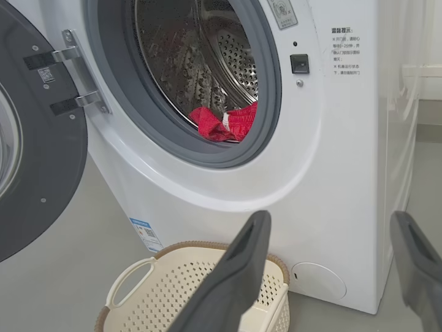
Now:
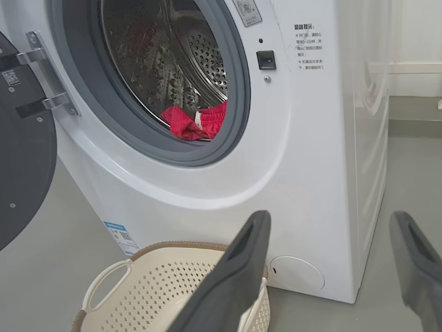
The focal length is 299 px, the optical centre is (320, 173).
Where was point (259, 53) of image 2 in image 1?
[293, 57]
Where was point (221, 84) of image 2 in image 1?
[248, 84]
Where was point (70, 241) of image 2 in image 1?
[96, 234]
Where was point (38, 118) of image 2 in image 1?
[71, 116]
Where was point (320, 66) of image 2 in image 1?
[356, 71]
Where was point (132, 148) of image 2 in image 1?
[160, 147]
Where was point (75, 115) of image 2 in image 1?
[106, 112]
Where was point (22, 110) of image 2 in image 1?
[56, 107]
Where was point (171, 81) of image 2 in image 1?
[199, 81]
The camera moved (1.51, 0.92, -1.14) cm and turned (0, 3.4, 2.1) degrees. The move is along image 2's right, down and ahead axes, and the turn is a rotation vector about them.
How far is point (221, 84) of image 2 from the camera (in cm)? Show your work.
In image 1: (248, 84)
Lens distortion: small
With the camera's turn undone = (248, 84) rotated by (0, -3.4, -2.1) degrees = (226, 86)
Parallax in x = 226 - 221 = 5 px, too small to triangulate
Estimated depth: about 72.5 cm
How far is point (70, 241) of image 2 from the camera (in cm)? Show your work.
In image 1: (96, 234)
Lens distortion: too large to triangulate
Estimated depth: about 79.6 cm
